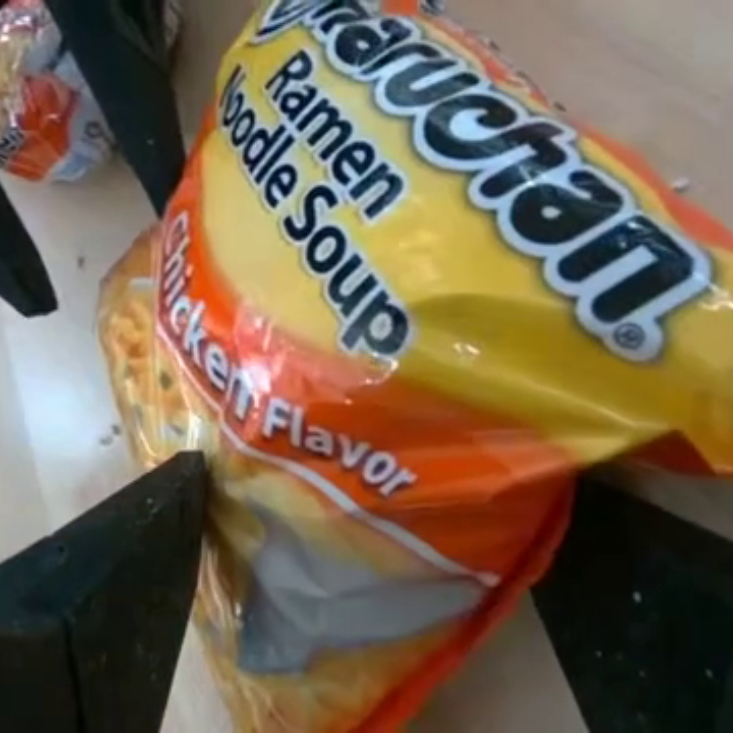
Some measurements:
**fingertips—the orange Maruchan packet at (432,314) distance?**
Estimated at 4 centimeters.

